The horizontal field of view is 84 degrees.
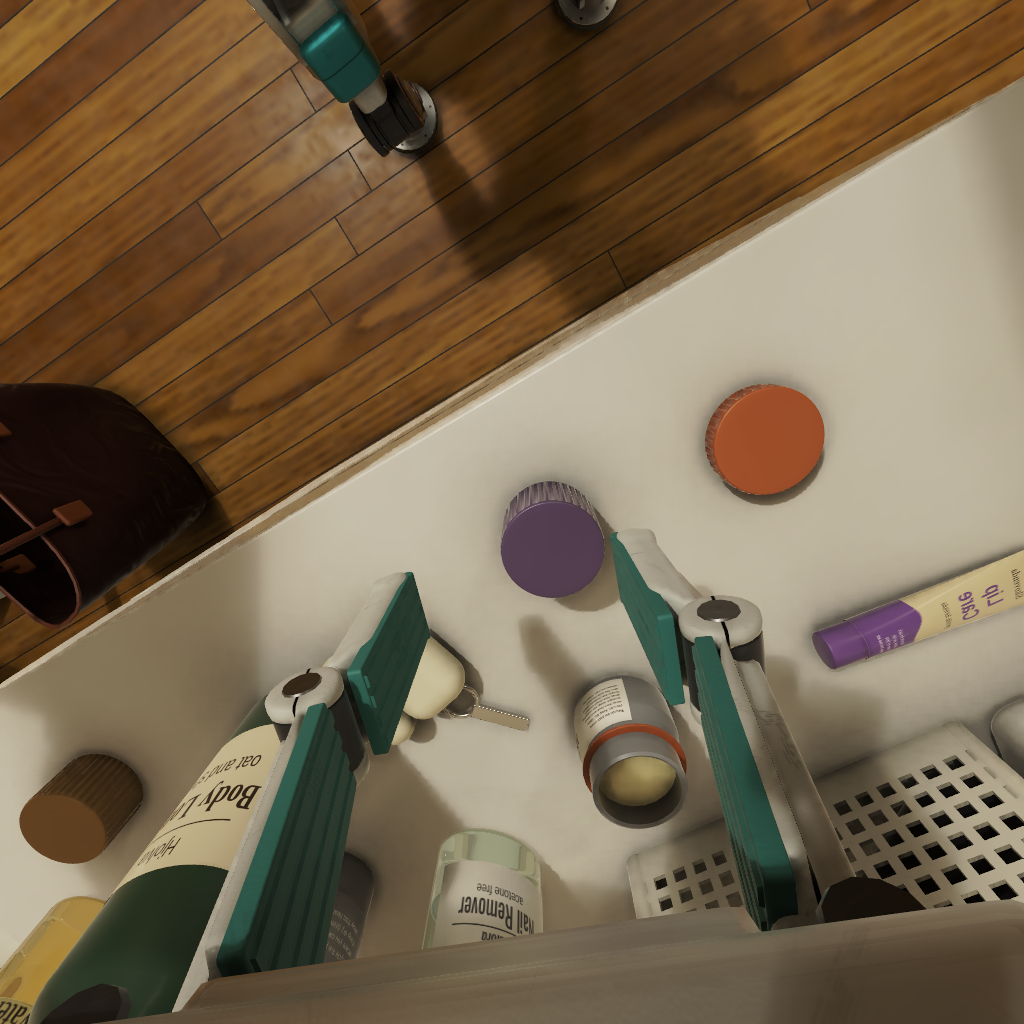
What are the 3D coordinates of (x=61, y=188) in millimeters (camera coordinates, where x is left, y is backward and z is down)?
(760, -956, -546)

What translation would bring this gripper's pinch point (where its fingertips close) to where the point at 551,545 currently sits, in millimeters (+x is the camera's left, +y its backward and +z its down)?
(-15, -63, -16)

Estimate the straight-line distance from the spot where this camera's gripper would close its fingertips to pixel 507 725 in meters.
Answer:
0.149

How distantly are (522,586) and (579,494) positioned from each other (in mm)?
49

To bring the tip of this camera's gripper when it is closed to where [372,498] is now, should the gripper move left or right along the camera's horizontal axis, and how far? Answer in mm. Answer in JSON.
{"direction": "left", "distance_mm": 67}

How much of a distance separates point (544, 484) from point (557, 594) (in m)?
0.049

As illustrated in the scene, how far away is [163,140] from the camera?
93.2cm

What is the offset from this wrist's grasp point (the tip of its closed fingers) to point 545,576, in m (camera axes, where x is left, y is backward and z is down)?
(-0.012, -0.067, -0.002)

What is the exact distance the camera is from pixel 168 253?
98.1cm

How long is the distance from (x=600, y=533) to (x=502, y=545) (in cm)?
4.0

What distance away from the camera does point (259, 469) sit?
1.088 m

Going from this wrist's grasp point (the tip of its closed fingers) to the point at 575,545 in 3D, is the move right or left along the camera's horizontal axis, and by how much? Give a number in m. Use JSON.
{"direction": "right", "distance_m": 0.024}

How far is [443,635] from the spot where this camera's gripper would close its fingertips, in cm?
12.4

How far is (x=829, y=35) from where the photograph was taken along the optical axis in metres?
0.868

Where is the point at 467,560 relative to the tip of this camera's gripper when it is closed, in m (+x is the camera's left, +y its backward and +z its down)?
(0.023, -0.102, -0.006)

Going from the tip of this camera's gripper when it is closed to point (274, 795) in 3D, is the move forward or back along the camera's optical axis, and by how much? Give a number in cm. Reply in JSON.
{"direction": "back", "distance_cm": 7.3}

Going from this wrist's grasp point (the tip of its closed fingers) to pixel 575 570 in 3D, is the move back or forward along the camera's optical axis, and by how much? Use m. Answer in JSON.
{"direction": "forward", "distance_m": 0.065}

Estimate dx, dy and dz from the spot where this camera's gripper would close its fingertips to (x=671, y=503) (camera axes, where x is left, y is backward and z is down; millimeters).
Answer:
(-72, -91, -33)

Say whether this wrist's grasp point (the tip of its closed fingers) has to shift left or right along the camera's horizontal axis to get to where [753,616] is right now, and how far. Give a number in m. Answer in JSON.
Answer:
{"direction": "right", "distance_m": 0.048}

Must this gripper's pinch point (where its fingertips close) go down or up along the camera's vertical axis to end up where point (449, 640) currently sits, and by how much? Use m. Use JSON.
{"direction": "down", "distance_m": 0.035}
